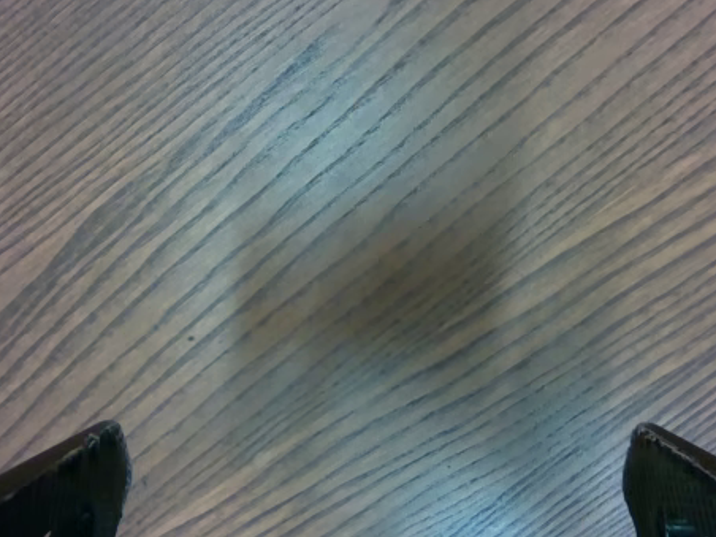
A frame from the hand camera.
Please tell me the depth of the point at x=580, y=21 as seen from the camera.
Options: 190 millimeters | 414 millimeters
190 millimeters
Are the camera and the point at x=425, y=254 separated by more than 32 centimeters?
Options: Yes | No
No
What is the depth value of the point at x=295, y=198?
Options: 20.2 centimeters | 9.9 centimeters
20.2 centimeters
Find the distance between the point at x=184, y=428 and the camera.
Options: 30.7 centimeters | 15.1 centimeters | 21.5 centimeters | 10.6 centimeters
21.5 centimeters
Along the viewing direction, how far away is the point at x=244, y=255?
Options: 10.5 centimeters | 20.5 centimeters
20.5 centimeters
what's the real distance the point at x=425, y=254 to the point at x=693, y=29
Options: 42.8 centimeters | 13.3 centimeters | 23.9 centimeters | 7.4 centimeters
13.3 centimeters
